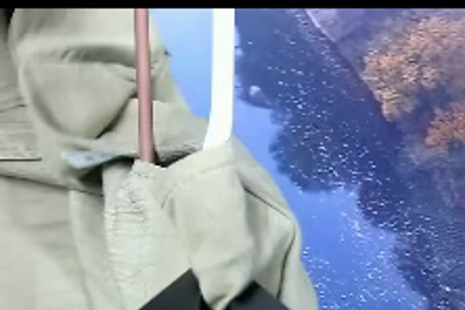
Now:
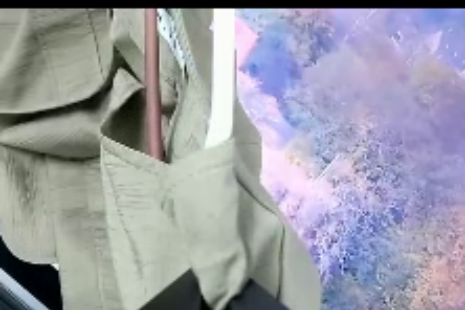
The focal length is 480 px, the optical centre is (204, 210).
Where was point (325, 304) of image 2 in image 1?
out of view
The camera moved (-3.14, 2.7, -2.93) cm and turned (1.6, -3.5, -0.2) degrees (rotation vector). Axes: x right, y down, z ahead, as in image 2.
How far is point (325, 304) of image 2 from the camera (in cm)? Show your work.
In image 1: out of view, so can't triangulate
Depth ~ 55.1 cm
